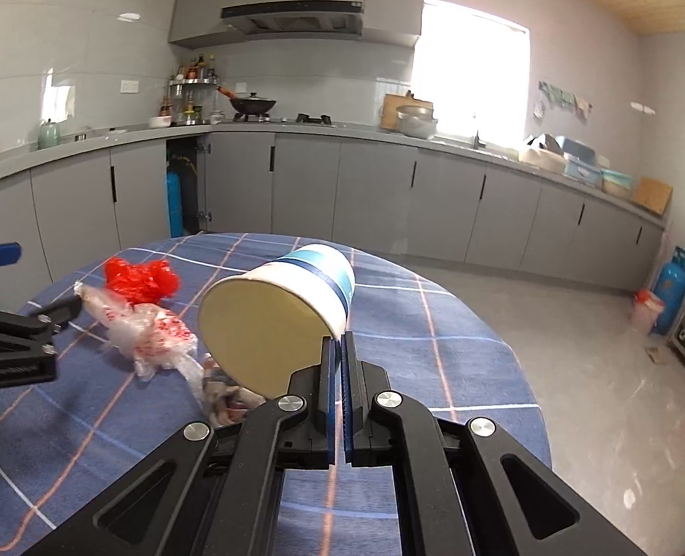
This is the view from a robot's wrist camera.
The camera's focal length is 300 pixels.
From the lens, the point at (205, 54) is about 178 cm away.
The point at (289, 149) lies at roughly 163 cm from the camera.
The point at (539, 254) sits 180 cm from the camera.
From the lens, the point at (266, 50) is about 180 cm away.
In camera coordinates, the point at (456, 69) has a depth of 178 cm.
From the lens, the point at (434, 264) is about 192 cm away.
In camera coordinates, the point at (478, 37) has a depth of 163 cm.
